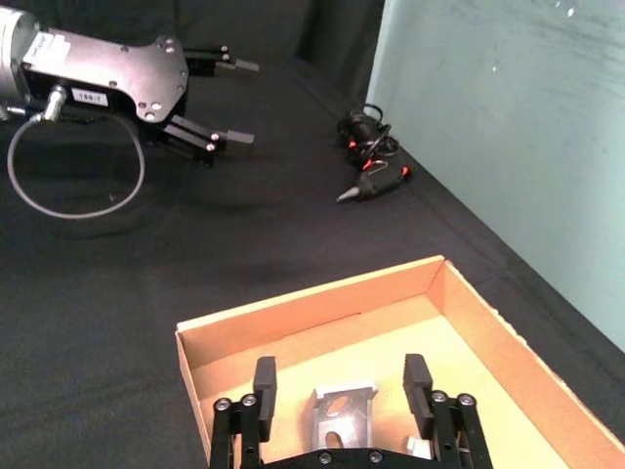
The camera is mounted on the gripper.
Input: quick q: point (129, 110) farther from cam than point (368, 425)?
(A) Yes
(B) No
Output: A
Input: Can you see whether the angle iron near (342, 413) or point (539, 353) is farther from the camera?
(A) point (539, 353)
(B) the angle iron near (342, 413)
Output: A
Input: Depth of point (195, 128) from the viewer?
(A) 14.4 centimetres
(B) 26.1 centimetres
Output: B
